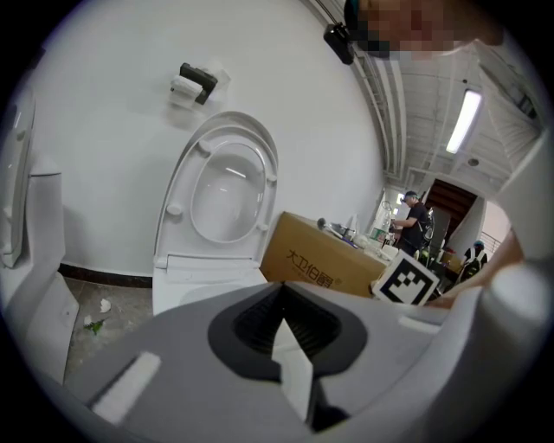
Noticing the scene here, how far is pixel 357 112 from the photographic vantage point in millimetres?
1125

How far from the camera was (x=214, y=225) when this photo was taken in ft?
1.40

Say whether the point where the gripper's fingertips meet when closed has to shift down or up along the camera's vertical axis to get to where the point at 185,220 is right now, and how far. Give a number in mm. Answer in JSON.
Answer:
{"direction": "up", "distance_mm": 56}

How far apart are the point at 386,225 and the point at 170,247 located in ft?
3.26

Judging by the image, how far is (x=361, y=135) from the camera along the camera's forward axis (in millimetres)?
1342

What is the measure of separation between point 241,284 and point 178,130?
0.67 metres

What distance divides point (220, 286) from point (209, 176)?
0.36 metres

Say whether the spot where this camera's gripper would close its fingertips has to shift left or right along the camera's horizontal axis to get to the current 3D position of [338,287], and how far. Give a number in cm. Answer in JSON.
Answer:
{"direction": "right", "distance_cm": 30.0}

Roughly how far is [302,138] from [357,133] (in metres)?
1.03

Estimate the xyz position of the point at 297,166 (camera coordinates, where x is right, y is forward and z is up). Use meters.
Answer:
(0.133, 0.896, 0.395)

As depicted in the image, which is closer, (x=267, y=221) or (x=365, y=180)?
(x=267, y=221)

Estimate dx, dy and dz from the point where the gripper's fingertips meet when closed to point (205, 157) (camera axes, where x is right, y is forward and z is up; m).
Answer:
(-0.211, 0.202, 0.231)

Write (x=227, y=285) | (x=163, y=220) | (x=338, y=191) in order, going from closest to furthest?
(x=163, y=220)
(x=227, y=285)
(x=338, y=191)

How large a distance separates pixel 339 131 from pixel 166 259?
152.9 centimetres

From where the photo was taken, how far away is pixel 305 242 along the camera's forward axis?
77.2 centimetres

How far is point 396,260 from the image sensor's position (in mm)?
127

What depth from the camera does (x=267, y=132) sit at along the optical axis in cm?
45.2

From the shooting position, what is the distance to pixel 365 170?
177.1 centimetres

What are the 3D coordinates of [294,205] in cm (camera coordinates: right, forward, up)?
(12.7, 103.3, 12.6)

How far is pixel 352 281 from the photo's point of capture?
0.56m

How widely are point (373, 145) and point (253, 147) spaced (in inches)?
91.88

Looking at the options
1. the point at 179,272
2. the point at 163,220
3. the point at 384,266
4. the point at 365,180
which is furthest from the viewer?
the point at 365,180

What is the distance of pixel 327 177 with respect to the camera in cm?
118.3

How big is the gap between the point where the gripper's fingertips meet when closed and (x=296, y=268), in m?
0.73

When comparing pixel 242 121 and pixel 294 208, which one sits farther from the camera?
pixel 294 208

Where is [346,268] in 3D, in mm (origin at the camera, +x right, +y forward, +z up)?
(338, 588, -237)

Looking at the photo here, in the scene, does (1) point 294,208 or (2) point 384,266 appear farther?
(1) point 294,208
